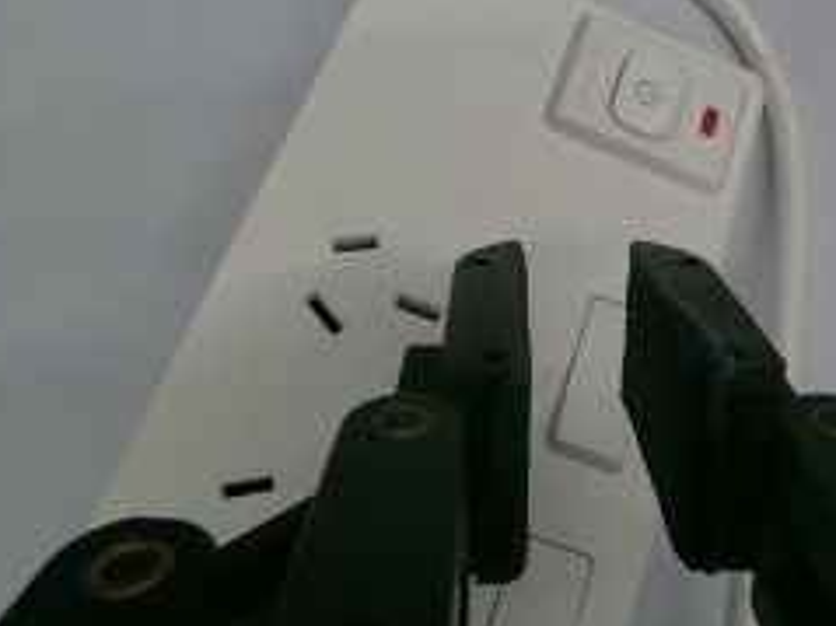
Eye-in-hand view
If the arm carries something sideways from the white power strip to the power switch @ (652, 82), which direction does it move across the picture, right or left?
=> right
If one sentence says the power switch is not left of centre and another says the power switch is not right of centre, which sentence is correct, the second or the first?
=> the first
